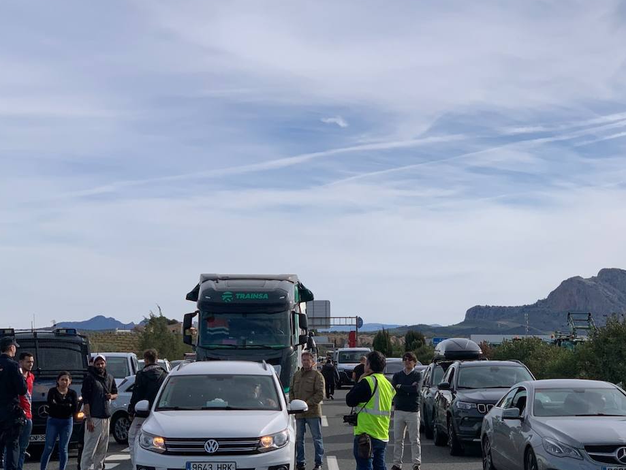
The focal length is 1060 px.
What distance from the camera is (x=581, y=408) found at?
13294mm

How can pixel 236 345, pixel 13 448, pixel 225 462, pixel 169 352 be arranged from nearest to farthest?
pixel 225 462
pixel 13 448
pixel 236 345
pixel 169 352

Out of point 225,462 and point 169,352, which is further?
point 169,352

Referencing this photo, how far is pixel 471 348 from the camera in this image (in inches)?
1277

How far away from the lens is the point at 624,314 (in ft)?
80.0

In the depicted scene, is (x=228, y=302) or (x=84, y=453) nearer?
(x=84, y=453)

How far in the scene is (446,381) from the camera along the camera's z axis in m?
20.8

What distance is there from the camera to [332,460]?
1799 cm

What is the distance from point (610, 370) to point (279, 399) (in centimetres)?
1130

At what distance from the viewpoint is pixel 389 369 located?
43.6 meters

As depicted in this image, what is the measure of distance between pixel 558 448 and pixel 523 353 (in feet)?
97.4

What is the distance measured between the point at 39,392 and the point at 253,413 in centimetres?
787

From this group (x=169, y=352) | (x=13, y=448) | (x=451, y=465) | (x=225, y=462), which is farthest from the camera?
(x=169, y=352)

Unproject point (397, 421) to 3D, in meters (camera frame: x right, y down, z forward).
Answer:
(1.36, 3.02, 17.00)

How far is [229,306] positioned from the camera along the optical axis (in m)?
24.4

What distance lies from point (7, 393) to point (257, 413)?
3.48 meters

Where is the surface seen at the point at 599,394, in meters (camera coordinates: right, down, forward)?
(3.73, 2.09, 13.64)

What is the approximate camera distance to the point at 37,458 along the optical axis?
63.4ft

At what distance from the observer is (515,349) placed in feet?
141

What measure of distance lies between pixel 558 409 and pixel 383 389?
3.16 m

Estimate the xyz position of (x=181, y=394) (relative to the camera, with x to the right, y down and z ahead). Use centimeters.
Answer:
(-160, 195, 1302)

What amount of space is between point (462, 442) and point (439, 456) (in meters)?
0.58

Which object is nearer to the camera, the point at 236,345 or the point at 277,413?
the point at 277,413
